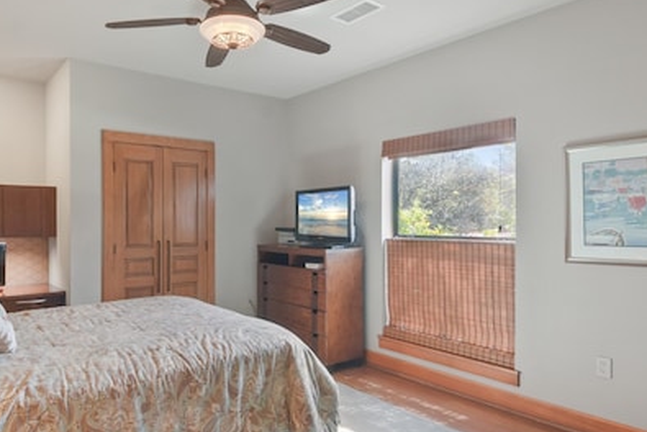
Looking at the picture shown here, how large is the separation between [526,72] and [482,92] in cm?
33

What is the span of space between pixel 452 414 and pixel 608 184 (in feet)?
5.93

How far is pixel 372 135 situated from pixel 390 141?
0.24 m

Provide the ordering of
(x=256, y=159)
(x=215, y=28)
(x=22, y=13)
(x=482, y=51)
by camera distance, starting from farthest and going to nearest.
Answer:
1. (x=256, y=159)
2. (x=482, y=51)
3. (x=22, y=13)
4. (x=215, y=28)

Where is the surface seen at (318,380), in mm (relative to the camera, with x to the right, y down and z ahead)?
(-37, 837, 2315)

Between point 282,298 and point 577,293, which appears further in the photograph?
point 282,298

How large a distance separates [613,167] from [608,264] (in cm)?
58

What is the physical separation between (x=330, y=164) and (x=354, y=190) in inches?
19.4

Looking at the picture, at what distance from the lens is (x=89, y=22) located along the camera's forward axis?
300 centimetres

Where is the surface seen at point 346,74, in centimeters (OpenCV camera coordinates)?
(19, -137, 448)

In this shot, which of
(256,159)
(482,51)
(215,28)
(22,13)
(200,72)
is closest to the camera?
(215,28)

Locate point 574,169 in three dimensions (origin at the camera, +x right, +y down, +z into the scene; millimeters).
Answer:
(1573, -295, 3111)

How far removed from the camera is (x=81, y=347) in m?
1.92

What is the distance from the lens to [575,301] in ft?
10.2

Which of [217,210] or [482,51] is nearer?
[482,51]

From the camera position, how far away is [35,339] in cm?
204

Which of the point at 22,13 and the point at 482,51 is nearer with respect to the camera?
the point at 22,13

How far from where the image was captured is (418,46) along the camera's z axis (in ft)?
12.5

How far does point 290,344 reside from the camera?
2.26 m

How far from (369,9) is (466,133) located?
3.96 feet

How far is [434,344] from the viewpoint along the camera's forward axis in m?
3.86

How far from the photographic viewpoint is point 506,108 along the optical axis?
344 cm

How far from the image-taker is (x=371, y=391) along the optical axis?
365 cm
